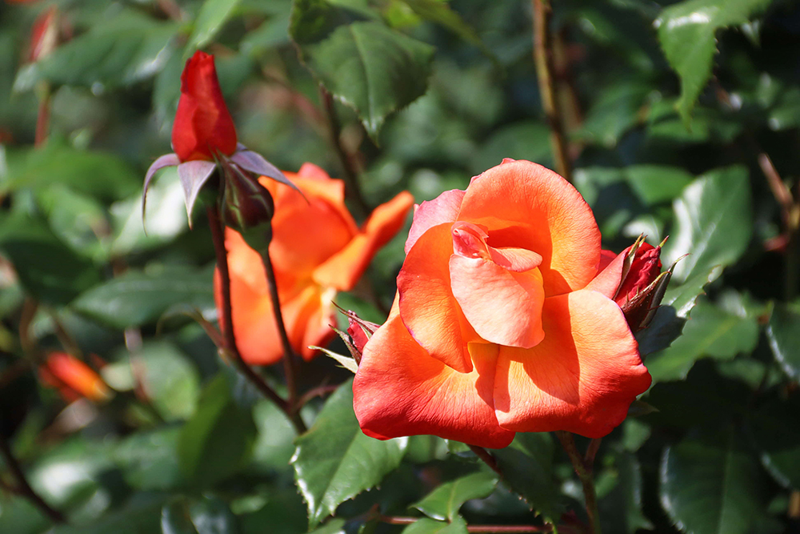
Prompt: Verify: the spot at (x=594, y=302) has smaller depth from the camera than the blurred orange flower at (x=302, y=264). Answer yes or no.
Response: Yes

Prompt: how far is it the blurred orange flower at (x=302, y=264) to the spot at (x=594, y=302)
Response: 0.139 meters

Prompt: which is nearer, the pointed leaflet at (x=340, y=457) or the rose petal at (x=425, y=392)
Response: The rose petal

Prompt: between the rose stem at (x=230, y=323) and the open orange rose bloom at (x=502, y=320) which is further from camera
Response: The rose stem

